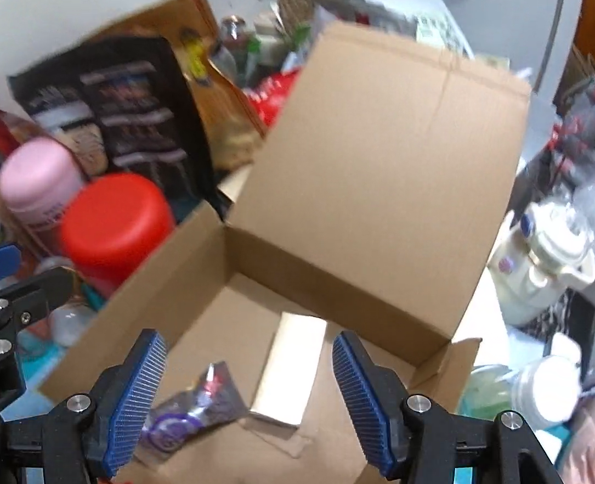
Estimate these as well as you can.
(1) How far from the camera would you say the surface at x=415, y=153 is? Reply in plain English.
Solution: Roughly 10.8 inches from the viewpoint.
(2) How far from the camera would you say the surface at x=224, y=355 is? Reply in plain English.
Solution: Roughly 12.8 inches from the viewpoint.
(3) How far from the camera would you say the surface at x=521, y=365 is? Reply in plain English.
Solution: Roughly 11.9 inches from the viewpoint.
